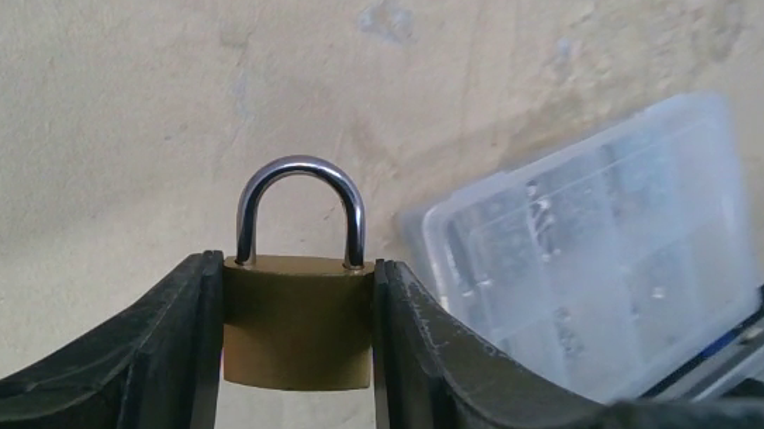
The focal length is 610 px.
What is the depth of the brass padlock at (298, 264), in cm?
14.6
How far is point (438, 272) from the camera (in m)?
0.265
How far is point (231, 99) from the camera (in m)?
0.257
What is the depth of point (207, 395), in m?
0.114
